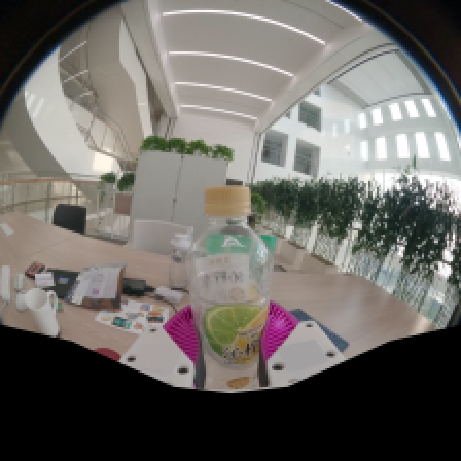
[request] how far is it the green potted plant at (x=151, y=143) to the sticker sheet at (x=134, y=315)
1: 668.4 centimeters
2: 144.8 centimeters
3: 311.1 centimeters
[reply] 3
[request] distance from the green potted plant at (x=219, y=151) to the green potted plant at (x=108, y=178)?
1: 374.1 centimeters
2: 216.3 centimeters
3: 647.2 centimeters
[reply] 2
